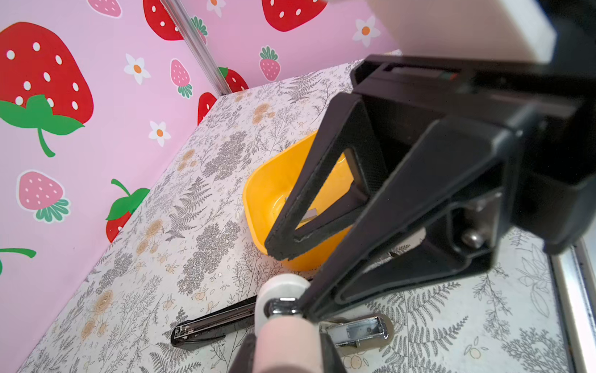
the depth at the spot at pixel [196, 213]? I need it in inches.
Looks like 18.5 inches.
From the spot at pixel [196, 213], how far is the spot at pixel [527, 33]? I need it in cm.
approx 48.4 centimetres
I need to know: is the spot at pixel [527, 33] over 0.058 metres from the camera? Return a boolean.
true
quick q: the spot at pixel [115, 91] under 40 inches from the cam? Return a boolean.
true
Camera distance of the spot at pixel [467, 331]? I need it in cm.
21.3 centimetres or so.
